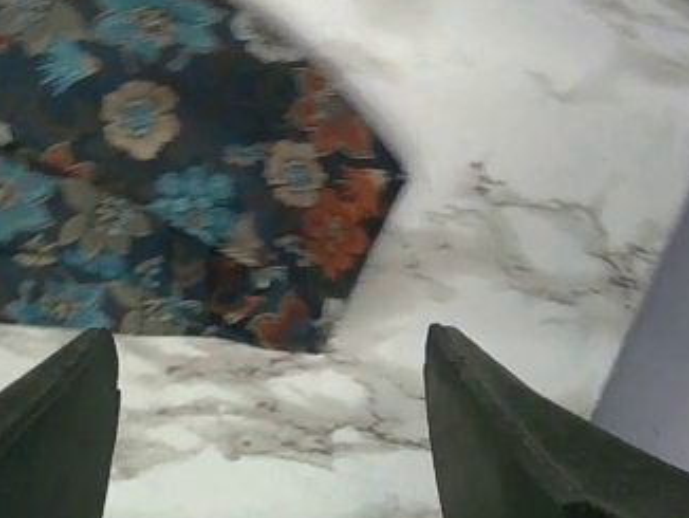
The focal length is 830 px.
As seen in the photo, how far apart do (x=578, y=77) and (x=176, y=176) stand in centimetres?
15.0

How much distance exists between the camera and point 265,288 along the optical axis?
31.6 cm

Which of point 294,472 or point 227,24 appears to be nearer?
point 227,24

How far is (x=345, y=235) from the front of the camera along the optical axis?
1.026ft

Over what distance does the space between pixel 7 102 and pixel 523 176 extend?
0.622 feet

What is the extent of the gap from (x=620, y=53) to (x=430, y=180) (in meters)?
0.082

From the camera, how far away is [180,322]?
0.317 meters

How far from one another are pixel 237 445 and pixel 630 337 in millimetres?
176

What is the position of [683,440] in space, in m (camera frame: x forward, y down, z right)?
(0.342, 0.073, 0.136)

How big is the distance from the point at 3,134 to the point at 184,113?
6.4 centimetres

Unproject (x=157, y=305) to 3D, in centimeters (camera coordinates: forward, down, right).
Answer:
(31.2, 1.7, -7.1)

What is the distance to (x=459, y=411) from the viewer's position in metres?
0.112

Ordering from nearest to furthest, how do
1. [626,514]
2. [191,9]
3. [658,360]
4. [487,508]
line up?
[626,514] < [487,508] < [191,9] < [658,360]

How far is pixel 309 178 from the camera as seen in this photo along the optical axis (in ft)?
0.990

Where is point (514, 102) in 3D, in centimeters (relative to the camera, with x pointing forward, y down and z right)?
(30.6, -5.7, 6.2)

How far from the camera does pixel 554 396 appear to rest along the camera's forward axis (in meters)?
0.371

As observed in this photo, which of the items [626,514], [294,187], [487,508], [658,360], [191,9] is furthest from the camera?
[658,360]

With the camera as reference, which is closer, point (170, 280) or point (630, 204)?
point (170, 280)

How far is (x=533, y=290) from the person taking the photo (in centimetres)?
34.5

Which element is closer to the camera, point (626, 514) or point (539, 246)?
point (626, 514)

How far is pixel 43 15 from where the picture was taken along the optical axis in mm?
264

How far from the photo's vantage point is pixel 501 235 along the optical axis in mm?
331

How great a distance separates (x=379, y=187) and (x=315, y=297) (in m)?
0.050
